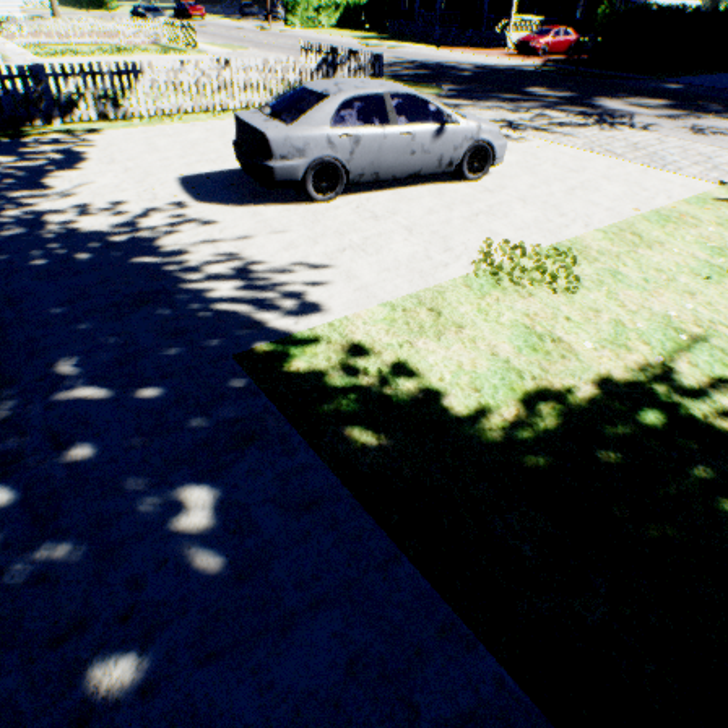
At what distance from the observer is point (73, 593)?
302cm

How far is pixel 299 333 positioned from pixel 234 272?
1.61 m

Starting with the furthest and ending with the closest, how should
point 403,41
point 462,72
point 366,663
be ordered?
point 403,41 → point 462,72 → point 366,663

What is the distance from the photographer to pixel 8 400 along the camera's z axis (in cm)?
432

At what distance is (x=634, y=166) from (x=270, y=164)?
7.81m

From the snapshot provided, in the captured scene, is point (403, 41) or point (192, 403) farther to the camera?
point (403, 41)

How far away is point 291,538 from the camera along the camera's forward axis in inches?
130

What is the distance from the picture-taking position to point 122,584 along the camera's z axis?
3.06 metres

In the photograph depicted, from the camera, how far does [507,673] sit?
8.75ft

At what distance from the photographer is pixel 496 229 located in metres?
7.46

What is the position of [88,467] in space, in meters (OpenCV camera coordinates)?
(-1.90, 0.70, 3.76)

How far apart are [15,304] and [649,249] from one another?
25.5ft

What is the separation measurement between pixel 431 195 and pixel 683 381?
5383 mm

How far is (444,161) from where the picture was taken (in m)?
8.83

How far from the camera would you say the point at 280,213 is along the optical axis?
784 centimetres

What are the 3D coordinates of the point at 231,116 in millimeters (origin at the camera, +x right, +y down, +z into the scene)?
(-3525, -6693, 13720)

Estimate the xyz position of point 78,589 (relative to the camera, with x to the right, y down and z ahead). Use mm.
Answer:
(-1568, 1227, 3041)

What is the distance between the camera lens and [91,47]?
89.8ft

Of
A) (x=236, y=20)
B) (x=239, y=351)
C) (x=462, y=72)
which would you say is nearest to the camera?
(x=239, y=351)

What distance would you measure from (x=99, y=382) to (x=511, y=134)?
39.1 ft

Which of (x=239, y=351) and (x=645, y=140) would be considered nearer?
(x=239, y=351)

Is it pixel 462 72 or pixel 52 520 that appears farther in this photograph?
pixel 462 72

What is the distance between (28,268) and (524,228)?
6.50 m
